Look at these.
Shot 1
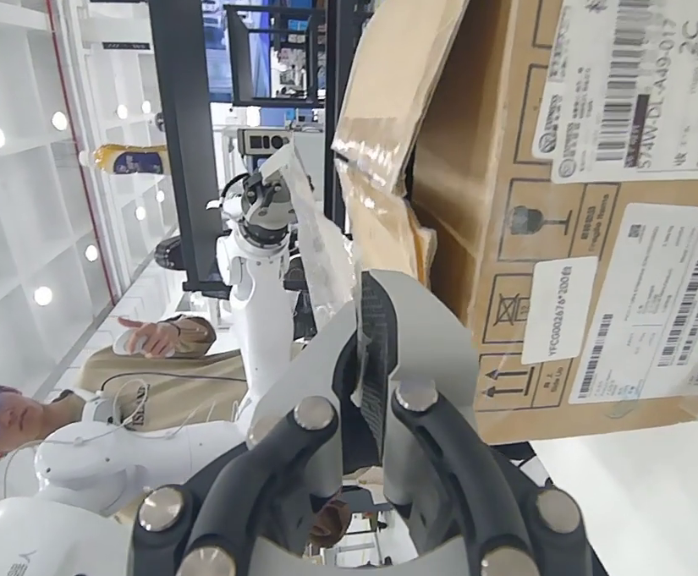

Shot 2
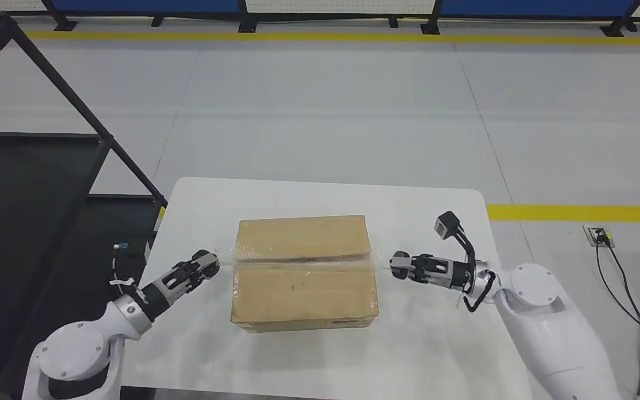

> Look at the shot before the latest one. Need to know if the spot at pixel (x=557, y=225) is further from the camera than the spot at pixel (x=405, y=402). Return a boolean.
true
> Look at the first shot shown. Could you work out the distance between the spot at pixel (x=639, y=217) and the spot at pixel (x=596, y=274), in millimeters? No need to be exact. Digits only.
29
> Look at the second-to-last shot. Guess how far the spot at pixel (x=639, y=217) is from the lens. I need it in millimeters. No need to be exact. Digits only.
159
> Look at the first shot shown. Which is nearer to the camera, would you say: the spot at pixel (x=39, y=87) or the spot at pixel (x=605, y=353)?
spot at pixel (x=605, y=353)
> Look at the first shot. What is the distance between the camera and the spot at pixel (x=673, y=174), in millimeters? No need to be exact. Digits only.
153
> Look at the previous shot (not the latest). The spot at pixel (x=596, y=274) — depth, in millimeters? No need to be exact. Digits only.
169
